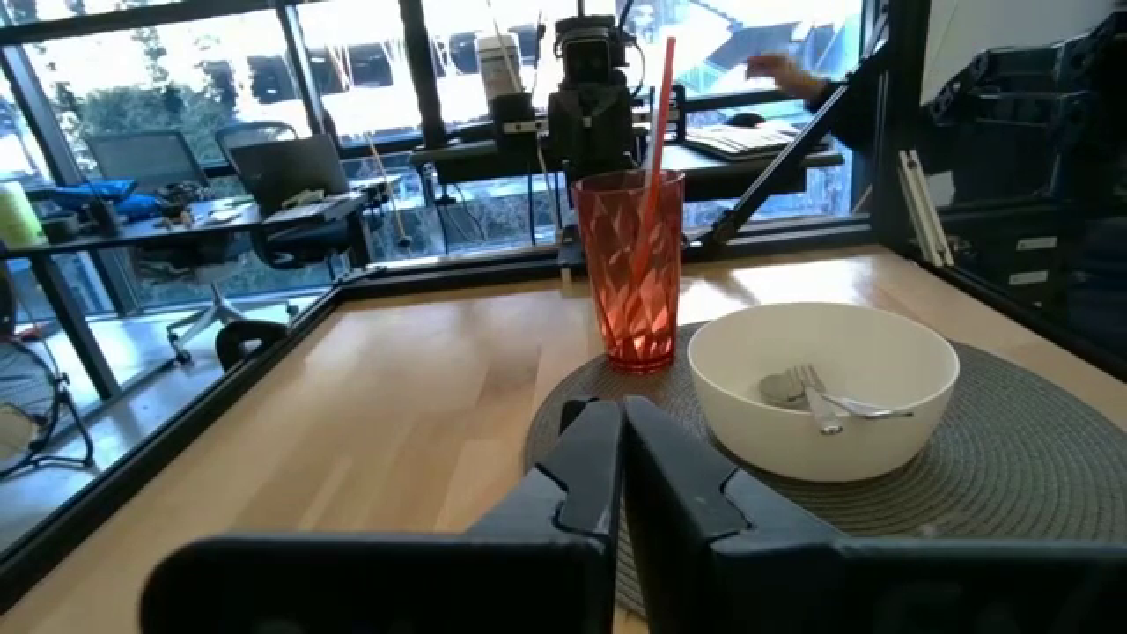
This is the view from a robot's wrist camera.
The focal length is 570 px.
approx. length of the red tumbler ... 0.17 m.
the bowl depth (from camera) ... 0.38 m.
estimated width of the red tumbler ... 0.07 m.
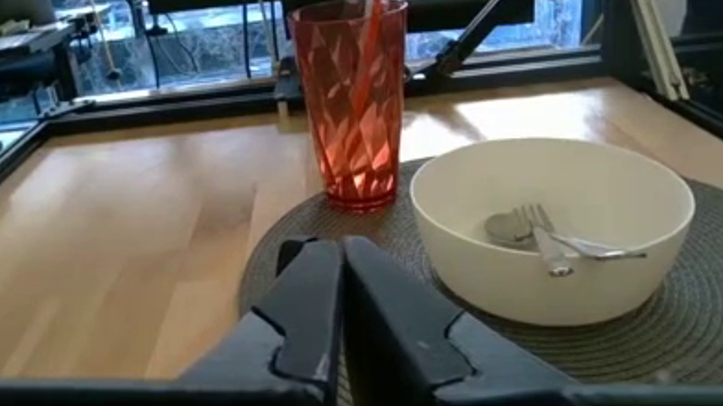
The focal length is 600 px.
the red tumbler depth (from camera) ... 0.45 m.
